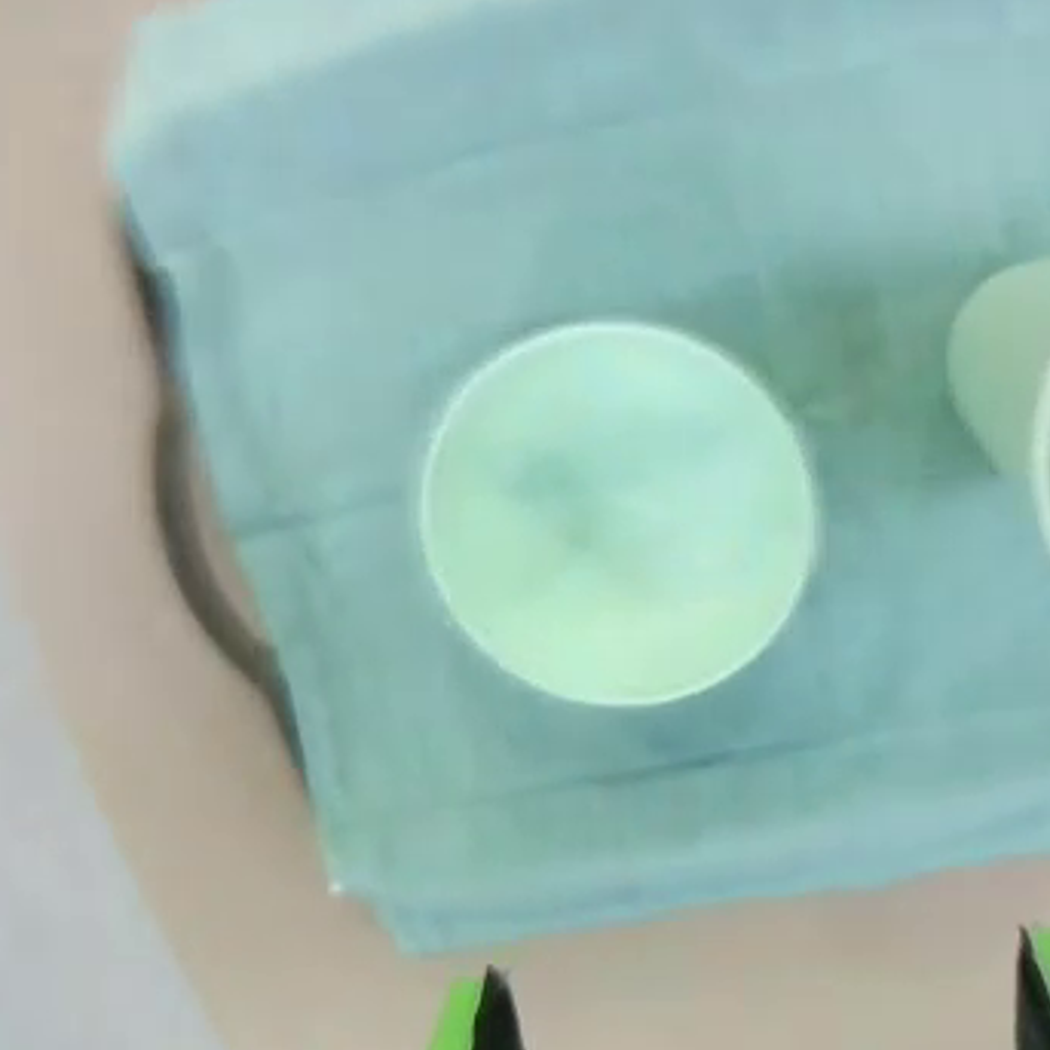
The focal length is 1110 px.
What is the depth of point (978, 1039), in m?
0.45
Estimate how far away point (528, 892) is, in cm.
40.7
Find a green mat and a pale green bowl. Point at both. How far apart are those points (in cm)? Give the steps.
Green mat: pixel (727, 114), depth ≈ 32.2 cm
Pale green bowl: pixel (619, 515), depth ≈ 34.5 cm
Gap in the image plane ≈ 12.8 cm
Depth gap = 34.5 - 32.2 = 2.3 cm
Straight-line distance = √(gap in the image plane² + depth gap²) = √(12.8² + 2.3²) = 13.0 cm
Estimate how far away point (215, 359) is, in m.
0.34
